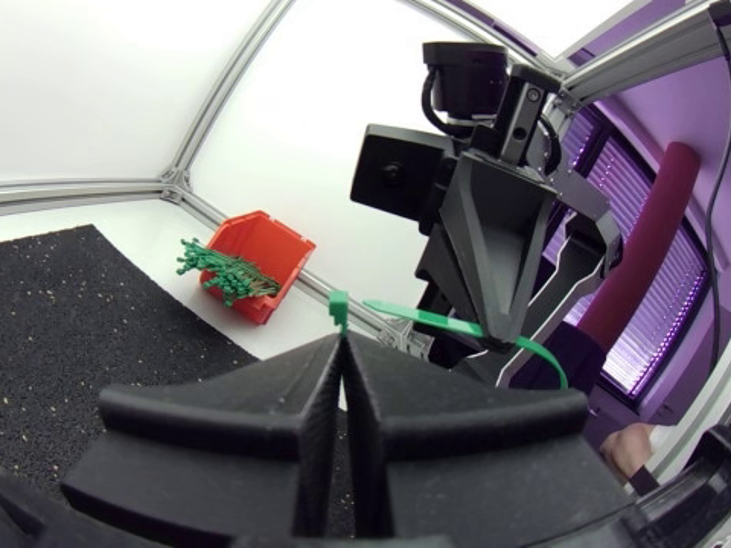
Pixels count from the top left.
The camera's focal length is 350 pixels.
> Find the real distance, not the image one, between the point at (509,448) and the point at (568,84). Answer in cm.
84.6 cm
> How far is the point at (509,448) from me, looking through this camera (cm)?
4.1 cm
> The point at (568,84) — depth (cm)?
60.2 cm
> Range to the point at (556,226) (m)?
2.382 m
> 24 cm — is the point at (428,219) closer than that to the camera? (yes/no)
Yes
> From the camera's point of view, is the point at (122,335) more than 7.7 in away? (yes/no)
Yes
